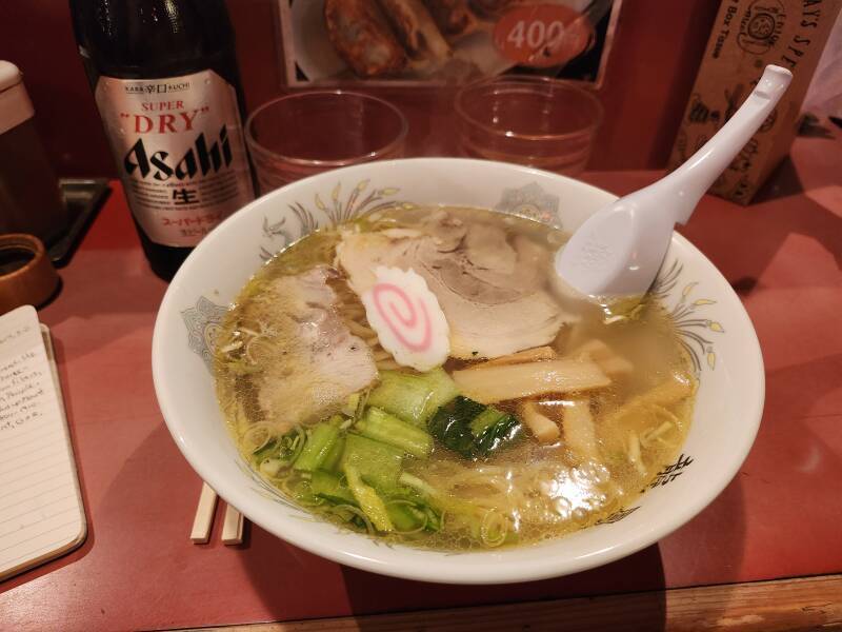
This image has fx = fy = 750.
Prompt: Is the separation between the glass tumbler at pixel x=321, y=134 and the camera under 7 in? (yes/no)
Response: no

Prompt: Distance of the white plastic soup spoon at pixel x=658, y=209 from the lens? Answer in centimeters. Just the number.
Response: 27.8

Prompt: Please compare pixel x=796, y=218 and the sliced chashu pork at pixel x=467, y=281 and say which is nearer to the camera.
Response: sliced chashu pork at pixel x=467, y=281

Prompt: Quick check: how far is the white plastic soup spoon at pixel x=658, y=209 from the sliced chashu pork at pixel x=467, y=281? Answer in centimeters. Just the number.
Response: 7.7

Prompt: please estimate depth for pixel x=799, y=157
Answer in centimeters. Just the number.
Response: 42.7

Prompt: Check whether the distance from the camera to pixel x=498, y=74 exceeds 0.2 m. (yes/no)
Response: yes

